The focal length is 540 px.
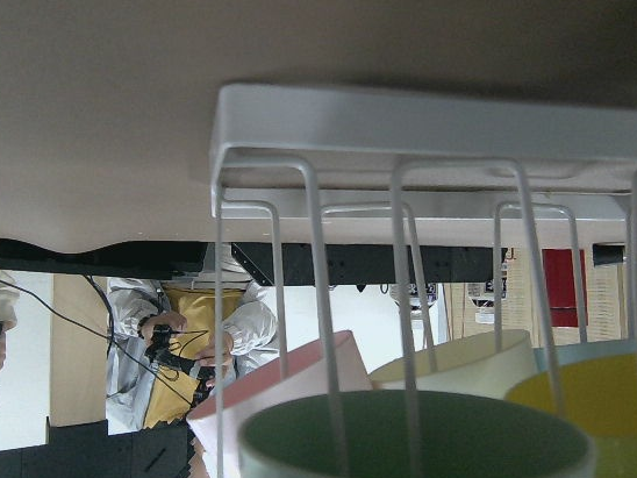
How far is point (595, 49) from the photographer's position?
106 millimetres

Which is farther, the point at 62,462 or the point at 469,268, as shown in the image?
the point at 62,462

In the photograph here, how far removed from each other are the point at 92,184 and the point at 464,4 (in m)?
0.192

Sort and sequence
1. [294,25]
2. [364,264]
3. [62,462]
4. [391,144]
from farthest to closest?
[62,462] > [364,264] > [391,144] > [294,25]

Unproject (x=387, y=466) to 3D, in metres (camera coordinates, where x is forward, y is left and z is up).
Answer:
(0.147, -0.019, -0.062)

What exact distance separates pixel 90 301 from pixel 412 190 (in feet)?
3.192

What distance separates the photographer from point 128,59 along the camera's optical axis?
0.360 feet

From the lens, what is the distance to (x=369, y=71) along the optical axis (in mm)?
117

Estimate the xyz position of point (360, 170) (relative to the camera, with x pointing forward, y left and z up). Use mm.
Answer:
(211, -17, 27)

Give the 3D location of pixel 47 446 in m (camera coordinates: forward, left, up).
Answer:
(1.021, 0.504, -0.385)

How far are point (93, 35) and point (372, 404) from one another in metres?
0.113

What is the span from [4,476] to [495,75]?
114.6cm

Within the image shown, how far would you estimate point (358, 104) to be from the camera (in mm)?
127

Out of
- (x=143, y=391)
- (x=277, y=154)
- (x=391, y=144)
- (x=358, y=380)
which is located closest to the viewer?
(x=391, y=144)

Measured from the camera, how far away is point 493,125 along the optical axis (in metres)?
0.134

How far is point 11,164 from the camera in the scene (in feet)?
0.647

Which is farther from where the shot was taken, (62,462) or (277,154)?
(62,462)

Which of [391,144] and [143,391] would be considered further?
[143,391]

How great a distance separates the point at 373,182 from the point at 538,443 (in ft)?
0.452

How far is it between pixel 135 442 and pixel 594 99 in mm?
1144

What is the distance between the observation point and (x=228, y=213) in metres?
0.244

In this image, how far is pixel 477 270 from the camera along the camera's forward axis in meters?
0.715

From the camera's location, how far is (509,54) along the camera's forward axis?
10.8 centimetres
